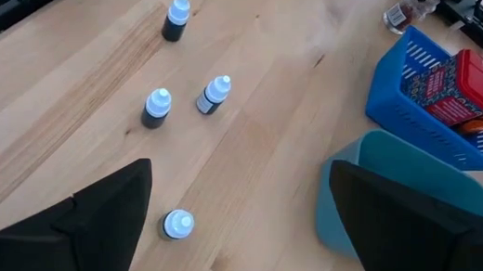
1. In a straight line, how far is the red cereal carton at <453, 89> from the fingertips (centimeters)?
28.2 centimeters
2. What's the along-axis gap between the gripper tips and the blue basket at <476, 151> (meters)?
0.167 meters
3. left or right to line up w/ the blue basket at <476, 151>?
Right
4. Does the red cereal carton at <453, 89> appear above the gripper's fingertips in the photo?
Yes
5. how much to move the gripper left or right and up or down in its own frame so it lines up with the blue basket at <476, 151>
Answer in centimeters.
24.3 centimeters right and 7.4 centimeters down
